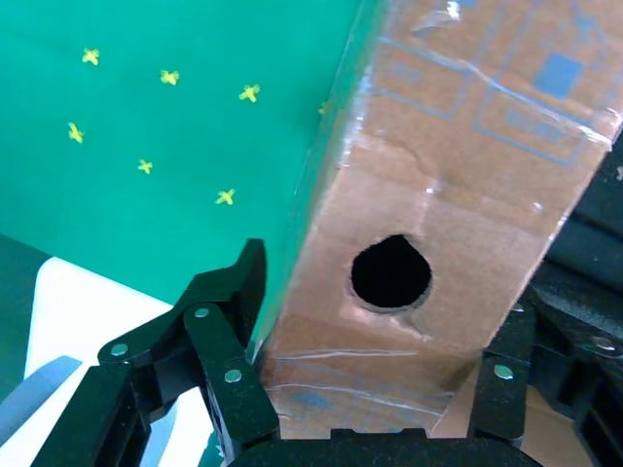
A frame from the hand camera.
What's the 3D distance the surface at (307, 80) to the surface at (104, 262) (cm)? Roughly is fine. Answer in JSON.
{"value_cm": 26}
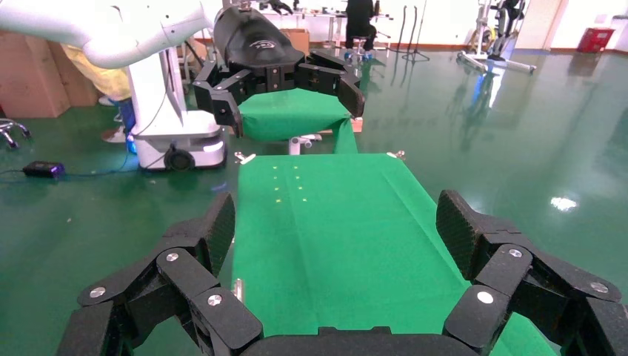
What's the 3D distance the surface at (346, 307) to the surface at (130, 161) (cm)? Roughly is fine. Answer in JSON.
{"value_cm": 204}
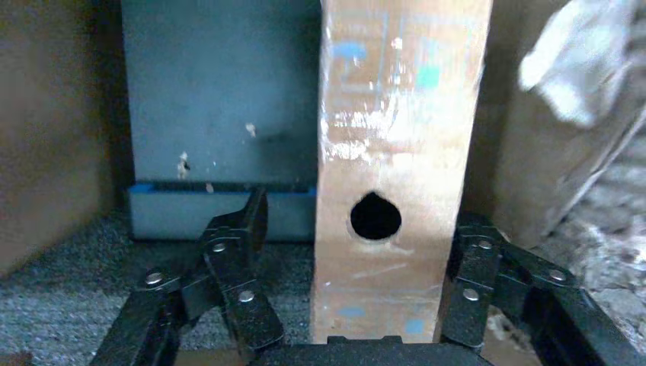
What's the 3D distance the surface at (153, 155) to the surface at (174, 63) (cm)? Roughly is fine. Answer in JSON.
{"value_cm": 6}
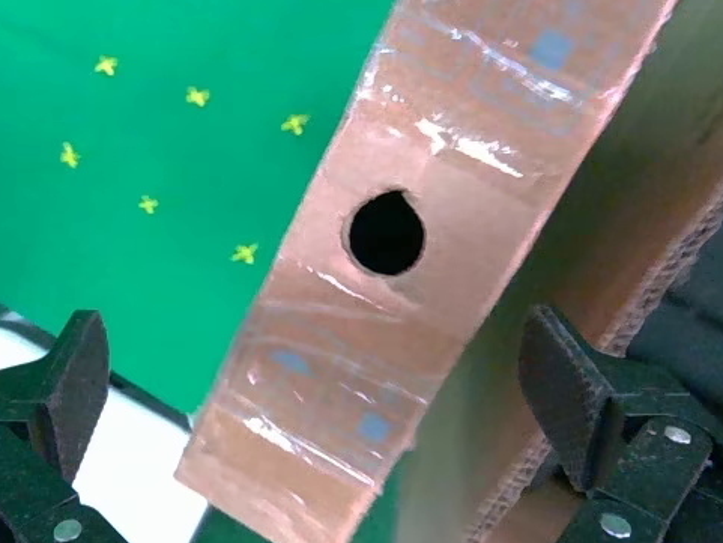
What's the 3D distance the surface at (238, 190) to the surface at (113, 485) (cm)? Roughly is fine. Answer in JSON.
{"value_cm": 26}
